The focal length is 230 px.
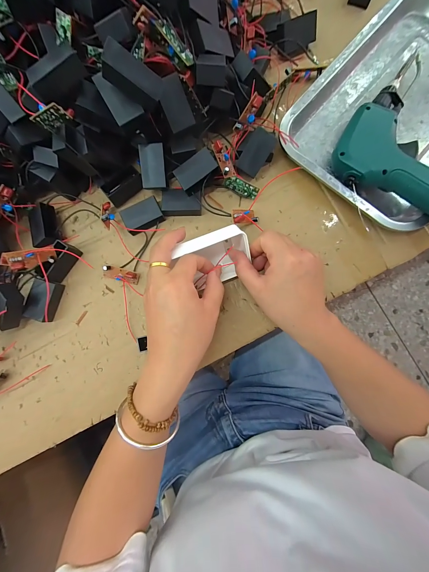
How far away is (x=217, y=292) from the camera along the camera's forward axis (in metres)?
0.23

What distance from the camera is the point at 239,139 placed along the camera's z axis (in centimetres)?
27.7

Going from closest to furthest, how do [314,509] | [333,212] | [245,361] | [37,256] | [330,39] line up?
[314,509]
[37,256]
[333,212]
[330,39]
[245,361]

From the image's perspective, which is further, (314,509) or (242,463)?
(242,463)

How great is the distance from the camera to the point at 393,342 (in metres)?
1.03

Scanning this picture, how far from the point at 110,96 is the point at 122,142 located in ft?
0.17

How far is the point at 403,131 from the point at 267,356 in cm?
38.7

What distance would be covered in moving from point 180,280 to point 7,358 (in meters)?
0.26

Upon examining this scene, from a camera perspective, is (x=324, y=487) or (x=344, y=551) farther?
(x=324, y=487)

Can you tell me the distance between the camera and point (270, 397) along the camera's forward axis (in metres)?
0.40

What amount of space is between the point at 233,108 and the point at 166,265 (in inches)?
8.11

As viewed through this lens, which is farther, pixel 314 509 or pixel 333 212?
pixel 333 212

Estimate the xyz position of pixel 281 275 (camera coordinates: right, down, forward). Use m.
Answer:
(0.064, -0.010, 0.215)

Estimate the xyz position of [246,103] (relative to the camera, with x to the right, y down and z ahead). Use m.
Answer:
(0.037, -0.209, 0.259)

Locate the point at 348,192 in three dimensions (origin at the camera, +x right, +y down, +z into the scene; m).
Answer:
(0.156, -0.110, 0.264)

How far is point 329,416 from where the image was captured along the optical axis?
40.1cm

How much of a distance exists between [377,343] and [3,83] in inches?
52.66

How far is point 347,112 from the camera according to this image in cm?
29.4

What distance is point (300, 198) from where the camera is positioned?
29.0 centimetres

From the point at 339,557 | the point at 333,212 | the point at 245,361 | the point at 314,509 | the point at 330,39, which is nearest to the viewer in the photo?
the point at 339,557

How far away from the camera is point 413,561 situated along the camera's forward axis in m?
0.14

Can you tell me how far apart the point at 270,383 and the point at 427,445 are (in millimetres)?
214

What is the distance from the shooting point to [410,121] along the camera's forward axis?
0.29m
